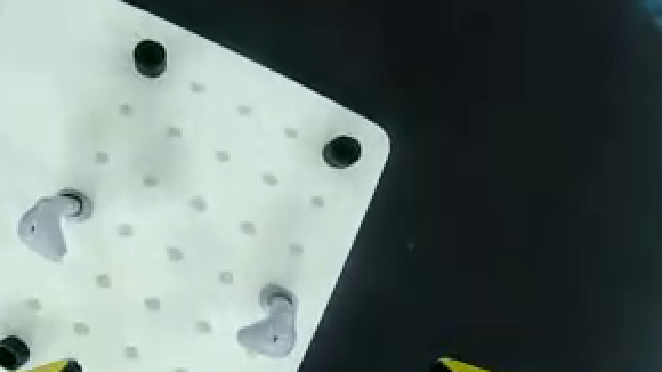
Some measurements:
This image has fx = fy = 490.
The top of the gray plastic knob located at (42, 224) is 3.9 centimetres above the table.
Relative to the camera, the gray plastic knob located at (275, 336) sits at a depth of 14.2 centimetres.
